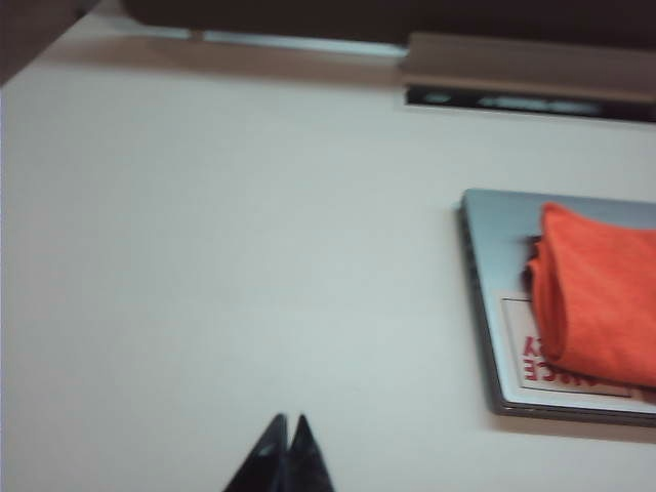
Input: Say the depth of the point at (234, 194). Tell me briefly.
Output: Somewhere near 47.6 cm.
Input: What is the Euclidean distance between the white-and-red sticker @ (523, 355) and the laptop @ (492, 231)? Answer in a sentence.
Output: It comes to 12.9 cm.
Input: Estimate the camera's range to the laptop @ (492, 231). Tell me briefly.
Output: Looks like 42.5 cm.
Input: camera to the white-and-red sticker @ (523, 355) distance pls
Tell me briefly.
Output: 33.5 cm from the camera.
Input: Does the point at (118, 55) appear closer to the camera than the point at (379, 170) in this picture? Answer yes or no.
Output: no
